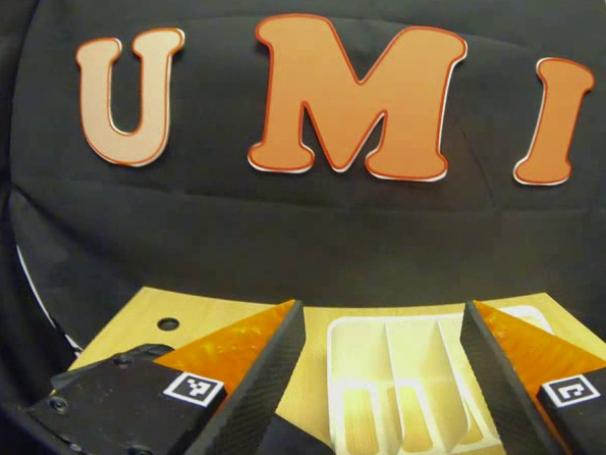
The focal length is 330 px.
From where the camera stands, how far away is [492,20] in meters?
0.391

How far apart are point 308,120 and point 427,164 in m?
0.233

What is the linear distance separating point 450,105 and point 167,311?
82.4 centimetres

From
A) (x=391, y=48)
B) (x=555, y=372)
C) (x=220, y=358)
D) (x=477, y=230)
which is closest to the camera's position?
(x=555, y=372)

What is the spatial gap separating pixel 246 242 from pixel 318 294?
22.0 centimetres

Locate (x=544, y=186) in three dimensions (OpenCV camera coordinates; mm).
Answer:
(518, -86, 559)

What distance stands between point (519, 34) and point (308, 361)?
834 millimetres

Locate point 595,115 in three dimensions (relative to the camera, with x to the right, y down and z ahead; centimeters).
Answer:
(61.6, -25.3, 44.6)

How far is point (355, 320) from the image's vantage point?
50.4 centimetres

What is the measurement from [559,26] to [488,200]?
0.450 m

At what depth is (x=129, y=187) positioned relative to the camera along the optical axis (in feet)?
2.140

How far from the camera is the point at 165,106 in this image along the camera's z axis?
1.729ft

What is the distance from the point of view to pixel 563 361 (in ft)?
0.243

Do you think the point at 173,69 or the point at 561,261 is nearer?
the point at 173,69

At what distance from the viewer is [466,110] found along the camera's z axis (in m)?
0.483

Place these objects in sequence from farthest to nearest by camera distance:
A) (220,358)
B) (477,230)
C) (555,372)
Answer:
(477,230)
(220,358)
(555,372)

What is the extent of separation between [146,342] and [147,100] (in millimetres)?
570

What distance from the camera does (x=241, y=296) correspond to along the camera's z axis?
808mm

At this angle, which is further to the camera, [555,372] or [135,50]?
[135,50]

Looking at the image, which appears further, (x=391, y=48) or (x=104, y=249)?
(x=104, y=249)

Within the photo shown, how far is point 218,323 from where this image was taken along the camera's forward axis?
0.730m

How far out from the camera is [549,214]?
0.597 meters

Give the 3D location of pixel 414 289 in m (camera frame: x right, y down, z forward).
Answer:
(0.247, 0.167, 0.708)
